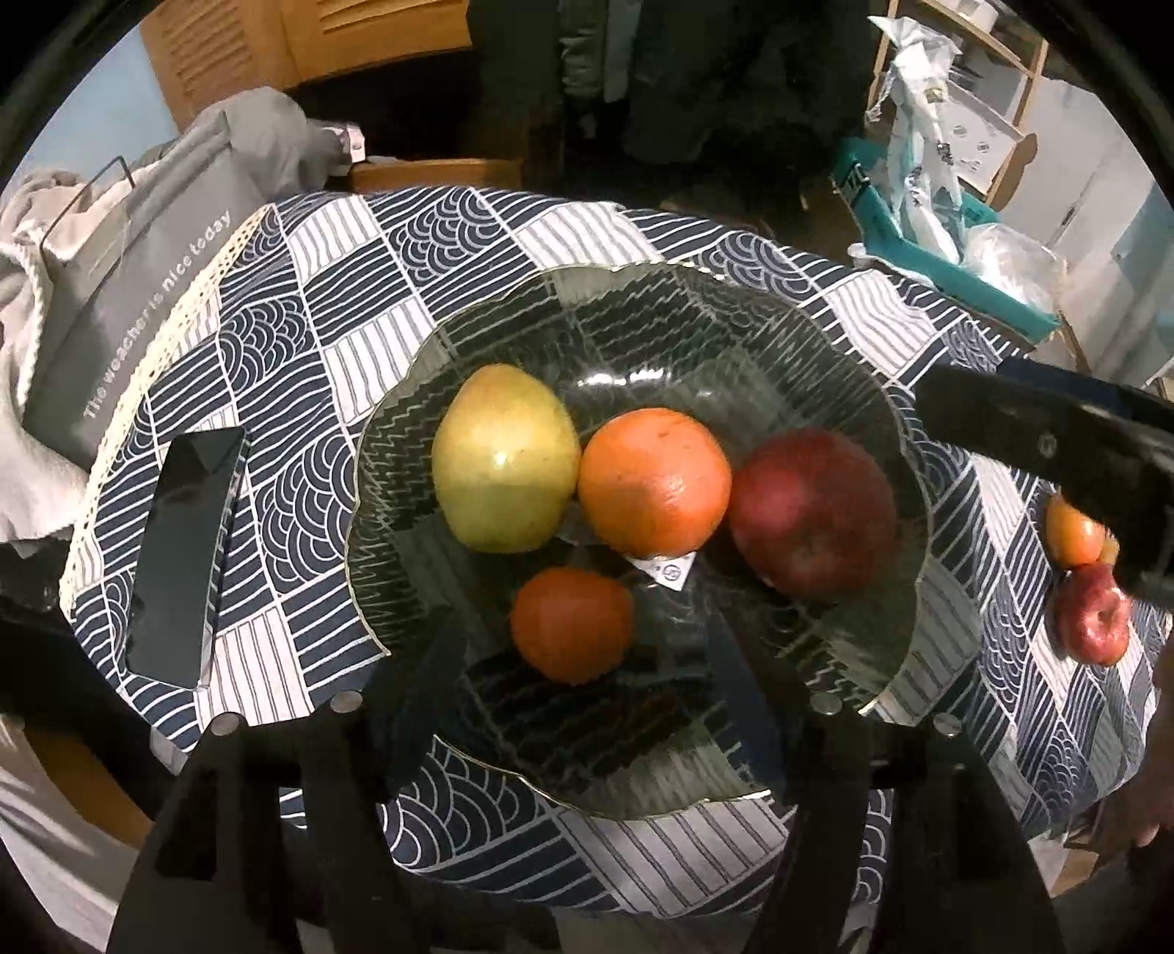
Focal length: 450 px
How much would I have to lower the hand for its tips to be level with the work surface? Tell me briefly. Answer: The fingertips are 5.2 cm off the work surface.
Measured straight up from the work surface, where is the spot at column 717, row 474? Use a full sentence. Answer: Measured up from the work surface, the spot at column 717, row 474 is at 3.0 cm.
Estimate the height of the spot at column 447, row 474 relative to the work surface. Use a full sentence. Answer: The spot at column 447, row 474 is 3.6 cm above the work surface.
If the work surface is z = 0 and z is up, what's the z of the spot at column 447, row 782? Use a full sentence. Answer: The spot at column 447, row 782 is 0.0 cm above the work surface.
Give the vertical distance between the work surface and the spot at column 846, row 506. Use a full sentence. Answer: The spot at column 846, row 506 is 4.6 cm above the work surface.
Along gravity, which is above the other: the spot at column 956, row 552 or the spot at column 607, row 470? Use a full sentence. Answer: Of the spot at column 956, row 552 and the spot at column 607, row 470, the spot at column 607, row 470 is higher.
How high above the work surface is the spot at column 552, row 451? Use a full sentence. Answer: The spot at column 552, row 451 is 3.5 cm above the work surface.
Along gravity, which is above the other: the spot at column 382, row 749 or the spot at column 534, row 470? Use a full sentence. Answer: The one that's higher is the spot at column 382, row 749.
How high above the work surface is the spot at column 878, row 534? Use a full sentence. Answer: Measured up from the work surface, the spot at column 878, row 534 is at 4.3 cm.
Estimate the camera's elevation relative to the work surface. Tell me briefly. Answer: The lens's height over the work surface is 18.6 cm.
